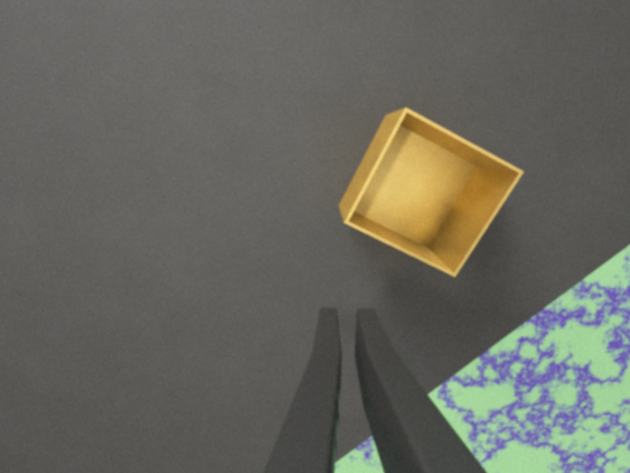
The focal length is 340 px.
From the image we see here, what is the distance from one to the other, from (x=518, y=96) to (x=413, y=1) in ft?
0.378

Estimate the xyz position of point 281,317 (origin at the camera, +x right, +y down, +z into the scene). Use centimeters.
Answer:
(-3.4, 8.1, 33.7)

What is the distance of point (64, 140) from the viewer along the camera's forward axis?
292mm

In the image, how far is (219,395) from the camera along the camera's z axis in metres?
0.362

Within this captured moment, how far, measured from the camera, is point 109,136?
29.1 centimetres

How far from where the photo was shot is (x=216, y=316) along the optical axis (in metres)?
0.337

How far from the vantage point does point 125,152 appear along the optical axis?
295mm

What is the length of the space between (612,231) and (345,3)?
1.015ft

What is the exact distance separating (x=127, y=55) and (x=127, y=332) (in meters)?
0.257

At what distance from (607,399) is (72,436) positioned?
1.581m

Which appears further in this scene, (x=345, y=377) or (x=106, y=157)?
(x=345, y=377)

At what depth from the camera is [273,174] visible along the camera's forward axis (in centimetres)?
29.9

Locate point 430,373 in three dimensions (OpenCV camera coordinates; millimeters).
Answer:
(120, 144, 353)

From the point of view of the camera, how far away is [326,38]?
0.885 feet

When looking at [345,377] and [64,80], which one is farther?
[345,377]

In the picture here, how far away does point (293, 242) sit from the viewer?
1.036 feet

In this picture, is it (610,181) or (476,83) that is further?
(610,181)

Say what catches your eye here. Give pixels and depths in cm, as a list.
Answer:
- bin (426, 191): 29.9 cm
